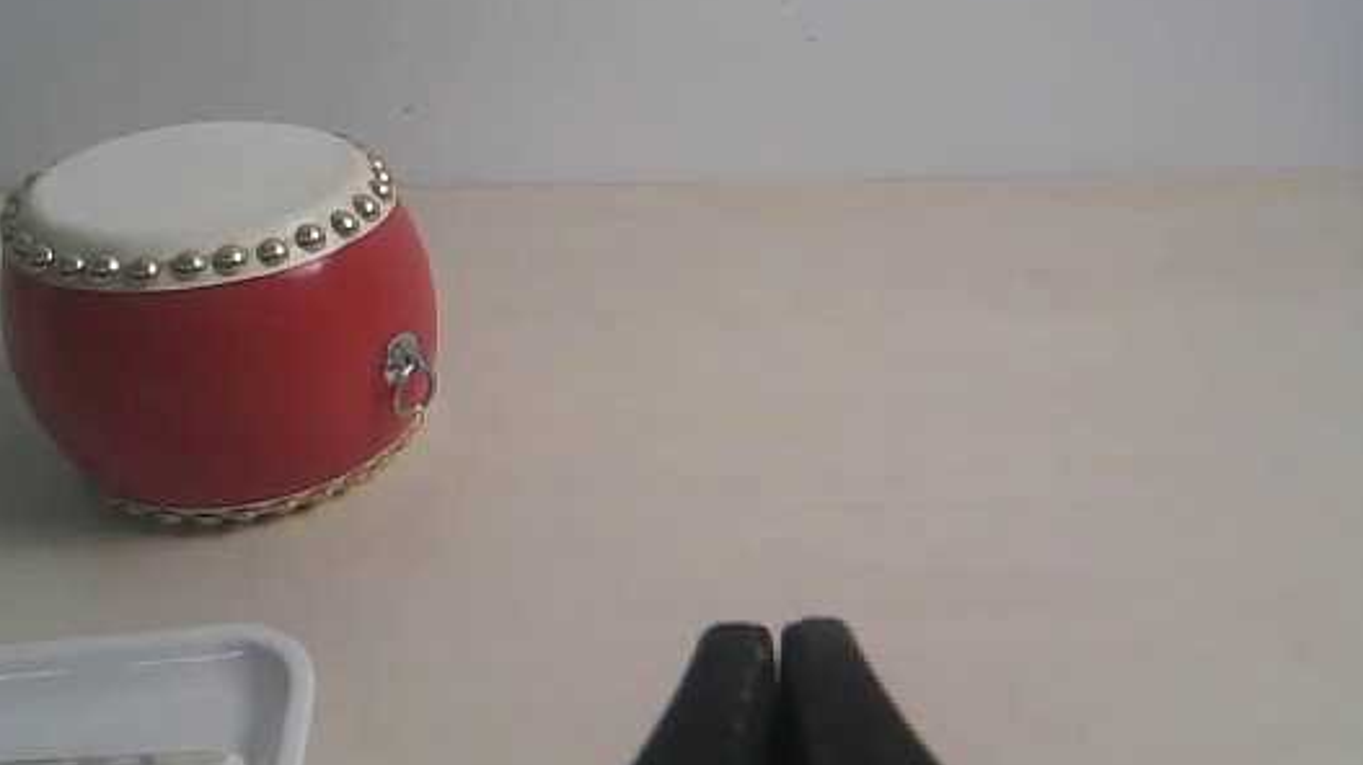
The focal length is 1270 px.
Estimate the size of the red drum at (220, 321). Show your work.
Real size ≈ 14.2 cm
Edges: (176, 128), (266, 516)
Size in the image = √((266 − 176)² + (516 − 128)²) = 398 px
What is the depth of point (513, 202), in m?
0.670
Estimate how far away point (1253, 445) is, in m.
0.487
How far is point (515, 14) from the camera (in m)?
0.644
